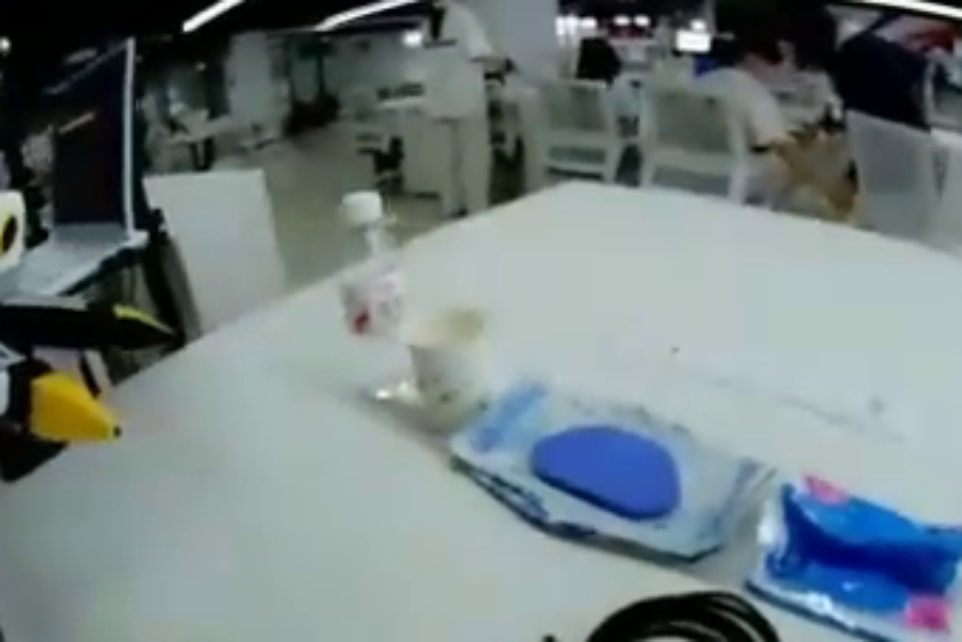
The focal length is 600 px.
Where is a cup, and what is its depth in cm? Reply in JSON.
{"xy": [459, 343], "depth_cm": 42.4}
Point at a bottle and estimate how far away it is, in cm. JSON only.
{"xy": [372, 287], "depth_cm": 46.1}
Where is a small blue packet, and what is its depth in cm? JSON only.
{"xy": [881, 575], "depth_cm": 30.2}
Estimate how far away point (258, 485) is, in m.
0.423
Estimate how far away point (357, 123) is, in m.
4.451
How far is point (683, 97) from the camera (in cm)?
232.7
